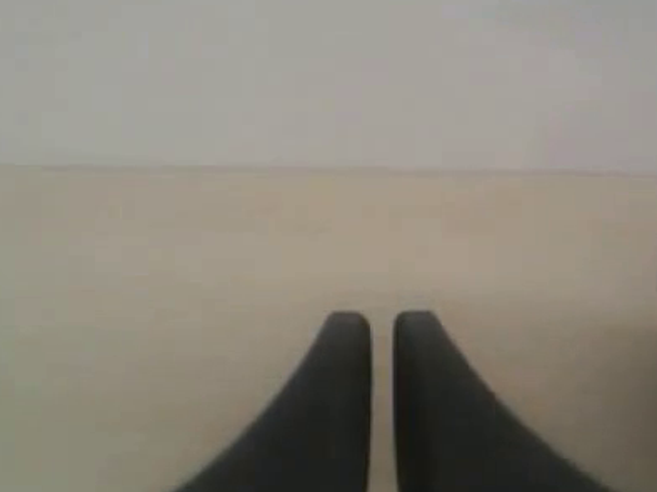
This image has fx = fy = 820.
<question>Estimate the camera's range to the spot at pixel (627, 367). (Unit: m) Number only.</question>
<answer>0.455</answer>
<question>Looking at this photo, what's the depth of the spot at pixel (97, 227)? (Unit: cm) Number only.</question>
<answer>59.6</answer>
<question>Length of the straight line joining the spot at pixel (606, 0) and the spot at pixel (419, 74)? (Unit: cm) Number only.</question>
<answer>15.4</answer>
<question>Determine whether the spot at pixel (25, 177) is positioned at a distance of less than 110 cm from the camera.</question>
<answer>yep</answer>
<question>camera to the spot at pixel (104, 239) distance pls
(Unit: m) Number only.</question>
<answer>0.582</answer>
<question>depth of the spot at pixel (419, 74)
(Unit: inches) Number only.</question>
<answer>25.4</answer>
